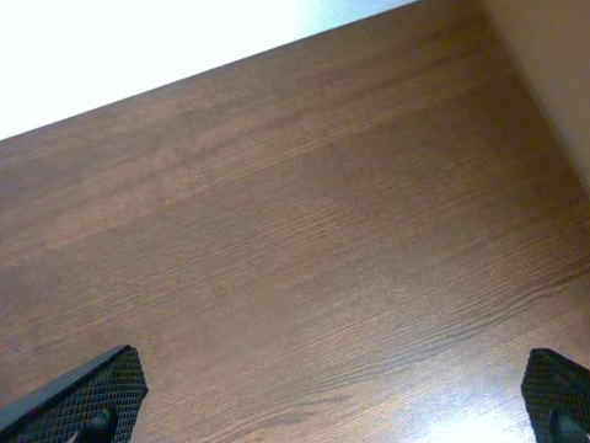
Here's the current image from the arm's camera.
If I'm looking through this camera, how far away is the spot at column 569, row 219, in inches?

It's about 18.1 inches away.

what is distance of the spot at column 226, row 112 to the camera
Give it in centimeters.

Somewhere near 49.7 centimeters.

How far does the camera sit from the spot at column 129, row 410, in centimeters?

Close to 9.4 centimeters.

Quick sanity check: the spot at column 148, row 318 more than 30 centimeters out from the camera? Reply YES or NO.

YES

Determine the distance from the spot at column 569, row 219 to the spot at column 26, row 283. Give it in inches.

The distance is about 24.8 inches.

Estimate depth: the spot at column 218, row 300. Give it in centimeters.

44.7 centimeters.

